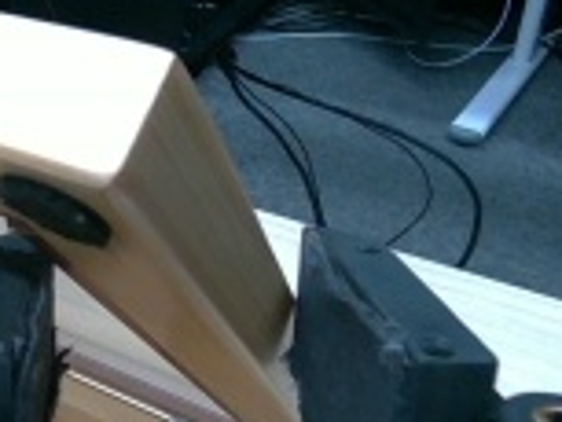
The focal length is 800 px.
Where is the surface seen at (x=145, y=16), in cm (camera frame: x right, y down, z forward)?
(-30.6, -43.5, 177.4)

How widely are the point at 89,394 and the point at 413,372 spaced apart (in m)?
0.23

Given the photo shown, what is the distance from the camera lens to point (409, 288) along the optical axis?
88 millimetres

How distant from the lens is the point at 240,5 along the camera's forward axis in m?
2.11

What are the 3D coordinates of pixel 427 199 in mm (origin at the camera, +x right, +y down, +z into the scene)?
(272, -20, 1648)

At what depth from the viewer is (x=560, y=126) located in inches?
74.46

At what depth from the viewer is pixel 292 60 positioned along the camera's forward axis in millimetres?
2088

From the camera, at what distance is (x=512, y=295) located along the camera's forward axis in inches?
18.07

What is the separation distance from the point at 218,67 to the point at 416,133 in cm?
52.6

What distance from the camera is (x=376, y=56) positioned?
2.11 metres

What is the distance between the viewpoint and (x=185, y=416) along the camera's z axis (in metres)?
0.27

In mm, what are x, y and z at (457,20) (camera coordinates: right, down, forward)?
(453, -510, 2305)

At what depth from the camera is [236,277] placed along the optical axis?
89 millimetres

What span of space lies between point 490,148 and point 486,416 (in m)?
1.78

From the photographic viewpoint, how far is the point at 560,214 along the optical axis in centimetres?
163.4

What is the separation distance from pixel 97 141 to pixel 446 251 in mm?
1500
